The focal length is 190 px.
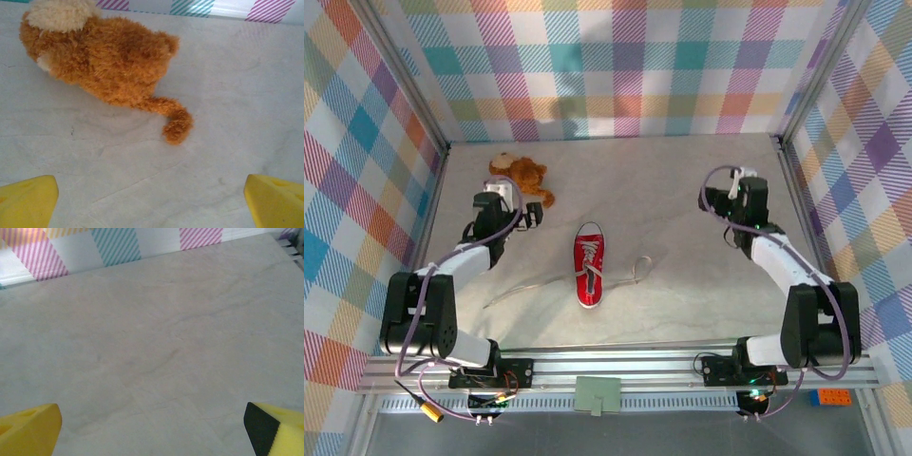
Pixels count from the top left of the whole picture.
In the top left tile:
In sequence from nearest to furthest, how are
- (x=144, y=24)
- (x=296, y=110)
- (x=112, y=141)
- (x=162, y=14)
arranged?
1. (x=112, y=141)
2. (x=296, y=110)
3. (x=144, y=24)
4. (x=162, y=14)

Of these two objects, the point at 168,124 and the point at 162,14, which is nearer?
the point at 168,124

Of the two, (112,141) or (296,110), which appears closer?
(112,141)

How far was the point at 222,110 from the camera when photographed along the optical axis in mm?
265

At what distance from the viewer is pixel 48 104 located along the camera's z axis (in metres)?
0.231

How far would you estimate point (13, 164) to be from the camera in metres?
0.190

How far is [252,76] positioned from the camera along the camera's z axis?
1.026ft

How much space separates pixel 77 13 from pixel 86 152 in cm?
15.0

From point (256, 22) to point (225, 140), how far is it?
0.318 metres

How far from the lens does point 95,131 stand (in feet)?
0.727

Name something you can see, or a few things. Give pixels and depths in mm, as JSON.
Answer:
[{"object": "plush toy", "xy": [109, 62], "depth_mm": 181}]

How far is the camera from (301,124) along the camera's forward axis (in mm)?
272

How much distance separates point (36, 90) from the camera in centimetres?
23.9

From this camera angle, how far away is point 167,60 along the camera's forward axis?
18.2cm

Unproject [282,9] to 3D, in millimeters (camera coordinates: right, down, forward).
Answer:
(289, -228, 401)

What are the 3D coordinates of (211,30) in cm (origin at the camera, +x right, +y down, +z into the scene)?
(12.3, -16.7, 36.6)

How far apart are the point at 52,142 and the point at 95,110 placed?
0.205 ft

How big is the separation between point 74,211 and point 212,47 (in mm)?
328
